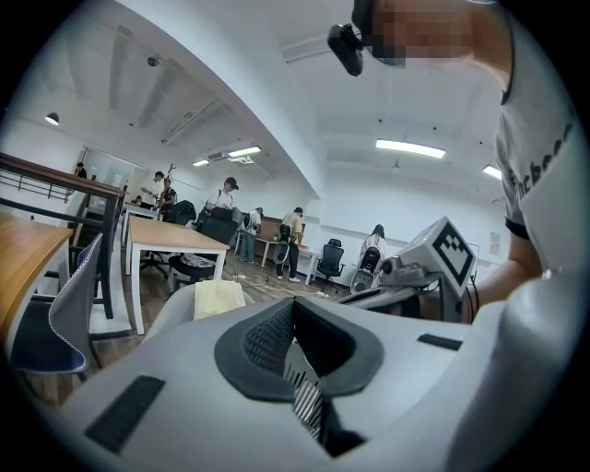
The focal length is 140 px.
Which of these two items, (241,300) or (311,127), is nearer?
(241,300)

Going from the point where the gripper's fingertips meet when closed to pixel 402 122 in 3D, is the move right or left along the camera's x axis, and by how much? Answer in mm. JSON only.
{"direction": "right", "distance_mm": 1857}

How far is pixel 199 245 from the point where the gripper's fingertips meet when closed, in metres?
1.120

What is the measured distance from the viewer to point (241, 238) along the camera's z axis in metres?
3.766

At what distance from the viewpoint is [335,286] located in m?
3.145

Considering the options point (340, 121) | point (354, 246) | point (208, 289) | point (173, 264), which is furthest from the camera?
point (354, 246)

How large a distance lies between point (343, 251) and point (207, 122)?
4690 millimetres

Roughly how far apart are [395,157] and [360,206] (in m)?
1.369

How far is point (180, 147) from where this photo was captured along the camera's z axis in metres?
3.942

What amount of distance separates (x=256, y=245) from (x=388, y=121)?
4.296 meters

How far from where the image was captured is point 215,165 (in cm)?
515.0

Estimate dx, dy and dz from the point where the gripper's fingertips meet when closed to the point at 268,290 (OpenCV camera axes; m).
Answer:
(-0.399, 0.874, 1.979)

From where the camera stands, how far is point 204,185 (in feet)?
17.744

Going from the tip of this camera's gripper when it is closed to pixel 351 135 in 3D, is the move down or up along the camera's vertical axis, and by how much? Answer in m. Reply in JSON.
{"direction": "up", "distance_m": 1.888}

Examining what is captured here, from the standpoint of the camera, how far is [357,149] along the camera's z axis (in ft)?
8.691

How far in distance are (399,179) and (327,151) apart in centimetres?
187.3

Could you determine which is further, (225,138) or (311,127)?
(225,138)

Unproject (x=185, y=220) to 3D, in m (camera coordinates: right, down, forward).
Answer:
(-1.665, -0.182, 1.833)

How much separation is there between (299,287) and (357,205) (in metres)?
2.306

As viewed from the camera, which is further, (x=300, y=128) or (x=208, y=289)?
(x=300, y=128)

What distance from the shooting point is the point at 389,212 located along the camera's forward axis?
2.830 meters

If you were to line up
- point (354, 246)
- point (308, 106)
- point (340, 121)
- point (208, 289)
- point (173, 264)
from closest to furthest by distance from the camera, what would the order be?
point (208, 289) → point (173, 264) → point (308, 106) → point (340, 121) → point (354, 246)

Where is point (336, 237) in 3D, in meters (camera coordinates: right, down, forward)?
(1.076, 0.119, 3.339)

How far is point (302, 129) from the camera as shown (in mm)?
1942

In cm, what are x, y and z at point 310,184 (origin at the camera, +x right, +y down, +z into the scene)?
(33.5, -95.3, 266.9)

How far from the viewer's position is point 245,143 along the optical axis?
3.393 metres

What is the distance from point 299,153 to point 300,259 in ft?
7.746
